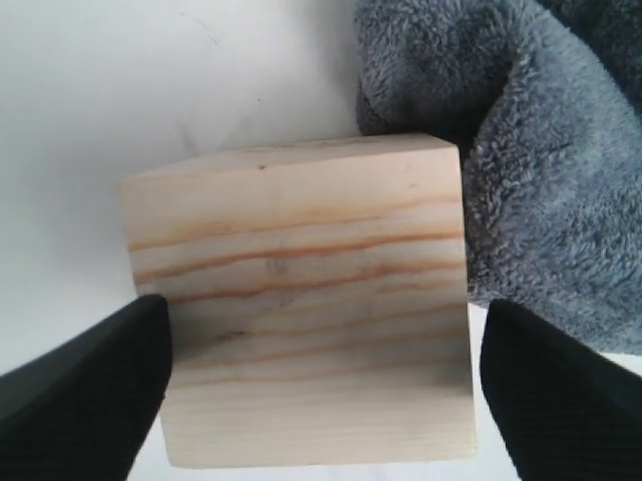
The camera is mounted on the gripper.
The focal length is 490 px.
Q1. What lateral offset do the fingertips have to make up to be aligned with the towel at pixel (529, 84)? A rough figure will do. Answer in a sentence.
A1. That's 0.05 metres right.

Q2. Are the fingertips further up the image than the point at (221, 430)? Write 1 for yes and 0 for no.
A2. 1.

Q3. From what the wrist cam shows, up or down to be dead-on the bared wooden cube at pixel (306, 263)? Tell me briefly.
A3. Up, as the camera sees it.

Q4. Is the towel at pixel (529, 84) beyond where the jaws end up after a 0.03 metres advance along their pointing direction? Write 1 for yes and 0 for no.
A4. 0

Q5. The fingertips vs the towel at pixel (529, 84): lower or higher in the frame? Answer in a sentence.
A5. The fingertips are lower in the frame.

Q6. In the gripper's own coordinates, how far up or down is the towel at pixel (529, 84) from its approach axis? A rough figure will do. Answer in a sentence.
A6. It's 0.06 metres up.

